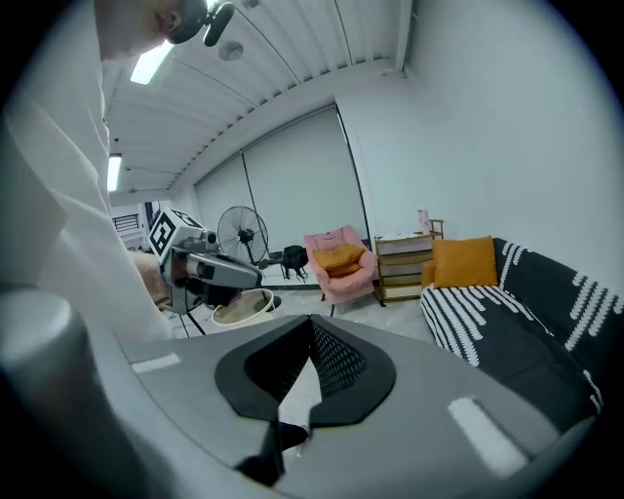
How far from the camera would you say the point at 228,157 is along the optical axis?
2.348 metres

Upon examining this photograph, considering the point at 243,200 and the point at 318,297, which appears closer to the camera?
the point at 318,297

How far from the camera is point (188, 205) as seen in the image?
9.148 feet

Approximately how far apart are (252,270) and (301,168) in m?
2.141

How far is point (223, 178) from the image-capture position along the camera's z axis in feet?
8.249

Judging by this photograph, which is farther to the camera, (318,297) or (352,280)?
(318,297)

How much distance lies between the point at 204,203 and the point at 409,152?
387.5 cm

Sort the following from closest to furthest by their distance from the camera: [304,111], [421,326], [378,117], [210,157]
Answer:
[421,326]
[378,117]
[304,111]
[210,157]

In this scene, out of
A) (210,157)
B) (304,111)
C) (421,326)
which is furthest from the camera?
(210,157)

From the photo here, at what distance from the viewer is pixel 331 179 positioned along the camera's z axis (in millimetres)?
1902

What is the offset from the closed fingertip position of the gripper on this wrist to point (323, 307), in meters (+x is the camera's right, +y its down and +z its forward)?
(0.127, 0.694, 1.586)

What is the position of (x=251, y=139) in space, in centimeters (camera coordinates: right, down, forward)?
(-104.3, -177.5, 206.8)

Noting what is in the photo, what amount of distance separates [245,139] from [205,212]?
1921 mm

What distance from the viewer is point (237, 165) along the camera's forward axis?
2.339 meters

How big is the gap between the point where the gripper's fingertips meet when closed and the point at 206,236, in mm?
211

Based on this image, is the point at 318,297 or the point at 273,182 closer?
the point at 318,297

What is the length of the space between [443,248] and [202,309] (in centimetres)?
339.6

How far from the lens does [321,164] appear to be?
6.206 feet

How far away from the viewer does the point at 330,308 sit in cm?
164.0

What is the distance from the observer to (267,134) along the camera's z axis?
6.574 ft

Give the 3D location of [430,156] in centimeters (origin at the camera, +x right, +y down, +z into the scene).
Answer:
(127.2, -96.6, 120.8)

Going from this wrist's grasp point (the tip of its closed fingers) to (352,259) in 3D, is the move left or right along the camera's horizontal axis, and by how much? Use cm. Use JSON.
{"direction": "right", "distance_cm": 40.4}

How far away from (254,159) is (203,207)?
1811mm

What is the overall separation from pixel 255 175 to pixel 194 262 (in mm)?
2541

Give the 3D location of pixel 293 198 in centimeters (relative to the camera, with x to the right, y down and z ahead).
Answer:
(-28.7, -70.4, 214.3)

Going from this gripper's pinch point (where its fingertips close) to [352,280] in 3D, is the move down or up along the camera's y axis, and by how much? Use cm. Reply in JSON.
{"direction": "down", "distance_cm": 27.3}

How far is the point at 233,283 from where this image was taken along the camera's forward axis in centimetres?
17.8
